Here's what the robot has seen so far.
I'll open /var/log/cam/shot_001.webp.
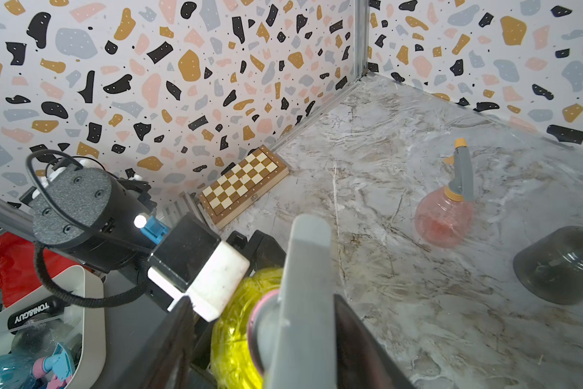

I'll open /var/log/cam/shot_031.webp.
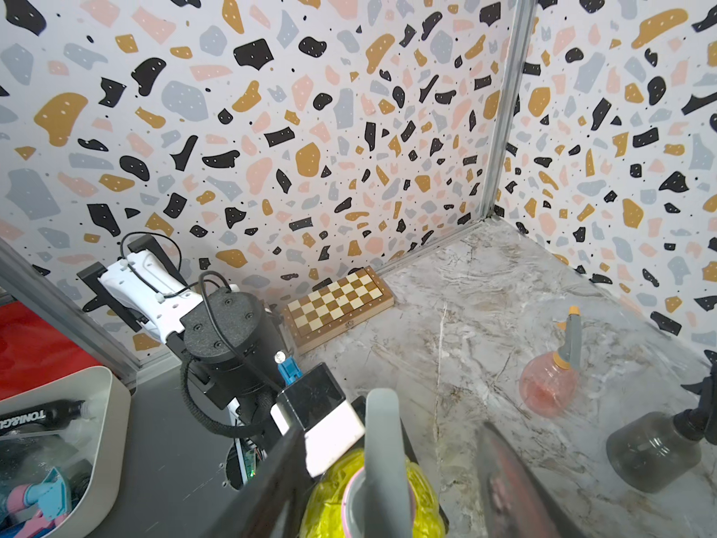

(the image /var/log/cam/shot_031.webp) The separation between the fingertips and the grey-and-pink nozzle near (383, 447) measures 1.4cm.
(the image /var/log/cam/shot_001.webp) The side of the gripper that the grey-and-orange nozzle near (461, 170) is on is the right.
